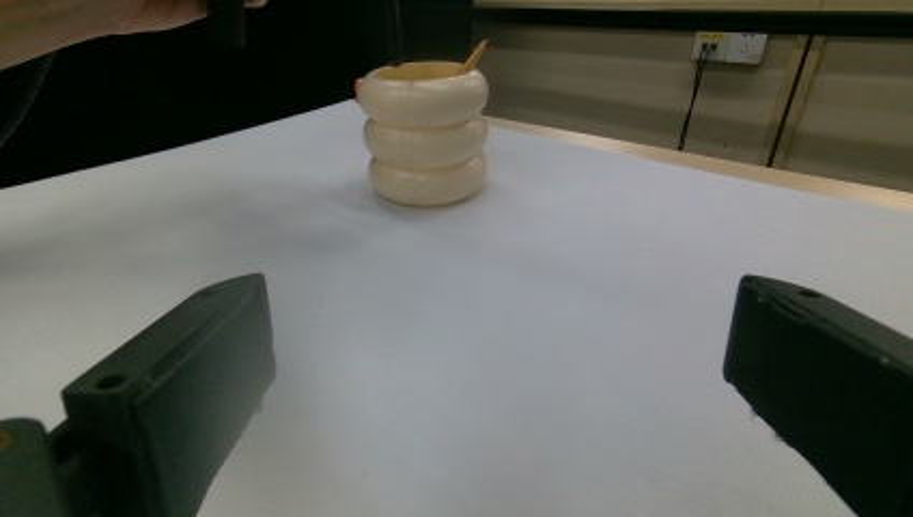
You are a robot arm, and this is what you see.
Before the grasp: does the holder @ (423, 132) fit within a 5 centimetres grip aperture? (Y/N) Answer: N
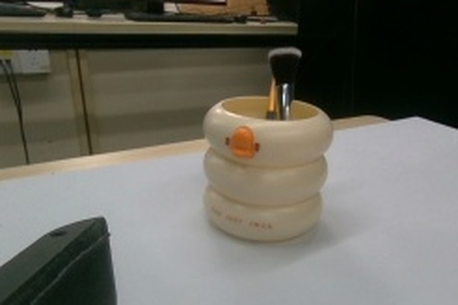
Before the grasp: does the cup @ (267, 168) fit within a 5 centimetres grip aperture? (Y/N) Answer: N
